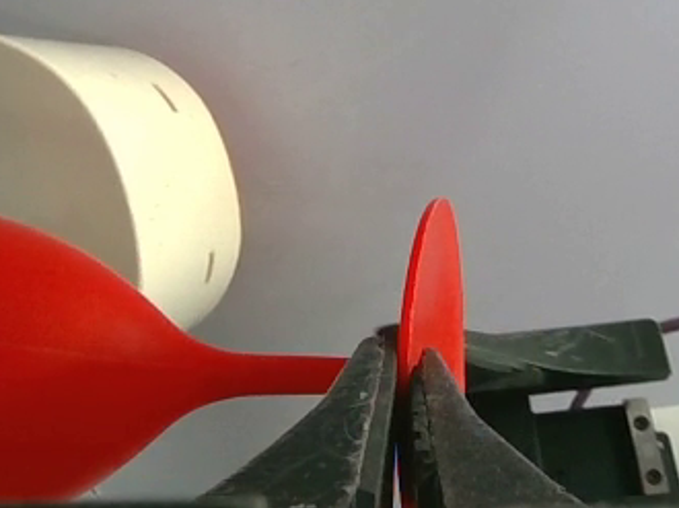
Prompt: depth from camera for the surface at (437, 391)
Response: Approximately 0.111 m.

Prompt: So how far is the surface at (243, 404) from the surface at (538, 418)?
Response: That's roughly 0.476 m.

Prompt: What distance separates the surface at (151, 122) from the camera?
Response: The camera is 0.489 m from the surface at (151, 122).

Prompt: For the surface at (414, 365) and the surface at (243, 404), which is farther from the camera?
Response: The surface at (243, 404) sits farther back.

